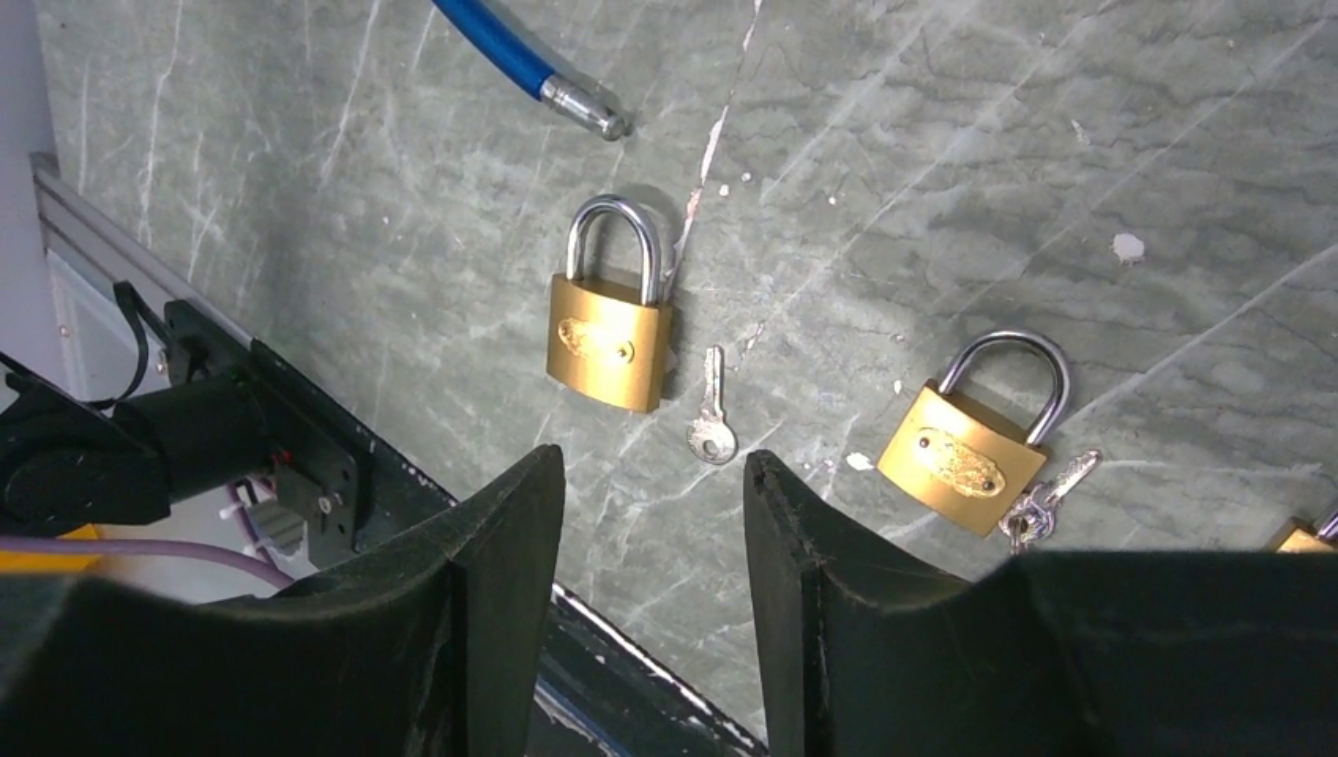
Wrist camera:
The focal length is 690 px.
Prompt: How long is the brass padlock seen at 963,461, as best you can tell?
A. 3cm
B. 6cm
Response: B. 6cm

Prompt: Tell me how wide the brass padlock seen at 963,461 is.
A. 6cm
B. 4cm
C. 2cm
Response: B. 4cm

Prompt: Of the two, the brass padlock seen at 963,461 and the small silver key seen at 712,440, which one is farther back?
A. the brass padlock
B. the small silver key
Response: B. the small silver key

